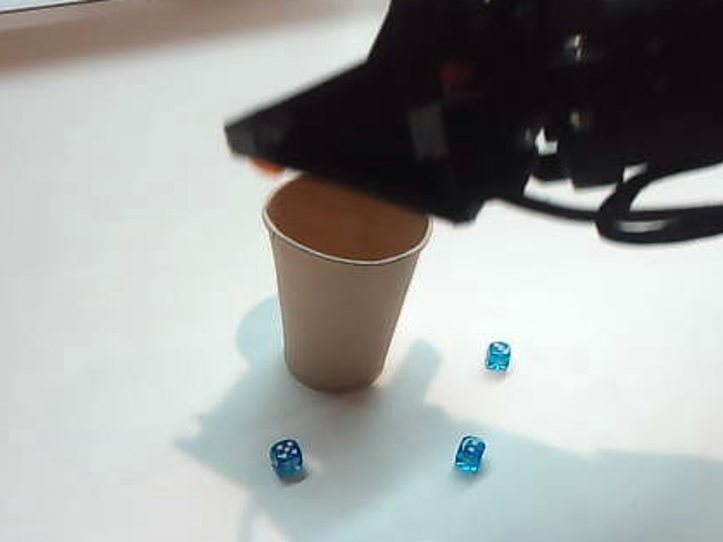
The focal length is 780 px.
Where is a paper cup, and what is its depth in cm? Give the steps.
Location: (340, 321)
Endpoints: (276, 269), (399, 312)
Size in the image = √((399 - 276)² + (312 - 269)²) = 130 px
True size ≈ 5.9 cm
Distance from the camera = focal length · true size / size in the image = 780 · 5.9 / 130 = 35.4 cm
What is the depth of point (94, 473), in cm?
33.9
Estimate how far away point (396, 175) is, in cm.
20.9
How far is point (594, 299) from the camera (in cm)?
48.6
